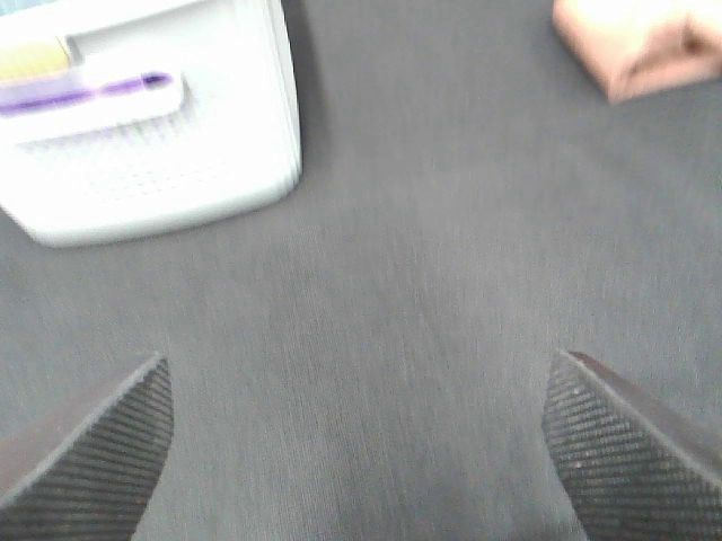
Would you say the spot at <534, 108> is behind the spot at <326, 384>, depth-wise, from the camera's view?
yes
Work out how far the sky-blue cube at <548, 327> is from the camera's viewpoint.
not in view
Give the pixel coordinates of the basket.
<158, 125>
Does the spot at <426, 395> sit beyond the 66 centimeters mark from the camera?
no
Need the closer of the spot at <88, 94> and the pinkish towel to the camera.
the spot at <88, 94>
